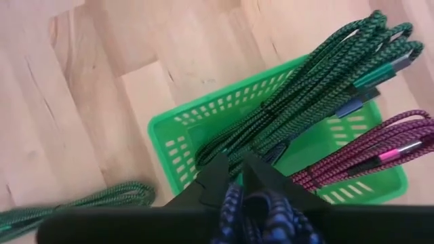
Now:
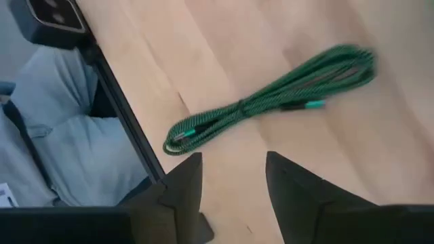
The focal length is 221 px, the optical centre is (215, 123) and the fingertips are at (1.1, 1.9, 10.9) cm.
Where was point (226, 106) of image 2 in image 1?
[48, 207]
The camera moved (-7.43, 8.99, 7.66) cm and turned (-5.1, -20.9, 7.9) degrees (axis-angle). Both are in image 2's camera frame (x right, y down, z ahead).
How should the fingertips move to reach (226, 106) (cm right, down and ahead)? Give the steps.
Match in image 1: (48, 207)
Lens distortion: small
Corrected for the turn = (48, 207) rotated by (5.1, 20.9, -7.9) degrees = (162, 187)
Disparity in y = 187 - 106 = 81 px
Pixels from centre = 187 - 123 = 64 px
Depth = (focal length * move down - pixels from centre * move ahead) / disparity = (221 * 8.99 - 64 * 7.66) / 81 = (1986.79 - 490.24) / 81 = 1496.55 / 81 = 18.5 cm
Right of the camera = (x - centre x) * depth / focal length = (226 - 215) * 18.5 / 221 = 0.9 cm
Down from the camera = (y - centre y) * depth / focal length = (106 - 123) * 18.5 / 221 = -1.4 cm
From the fingertips = (right, down, depth) - fingertips = (0.9, -1.4, 18.5) - (1.1, 1.9, 10.9) = (-0.2, -3.3, 7.6) cm
Between the fingers? no
